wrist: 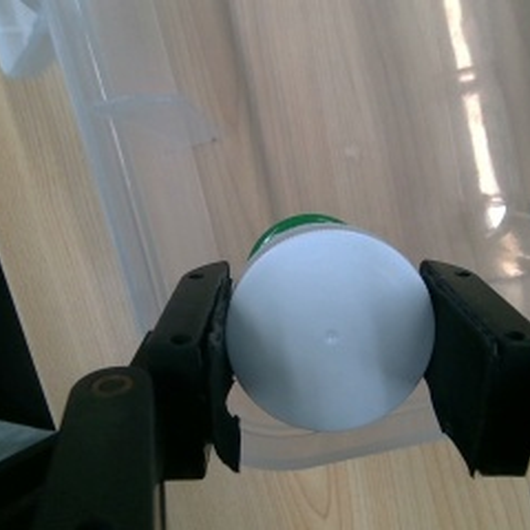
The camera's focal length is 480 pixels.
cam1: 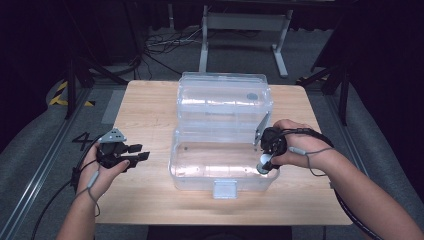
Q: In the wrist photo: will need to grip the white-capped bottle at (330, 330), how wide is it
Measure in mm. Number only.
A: 37
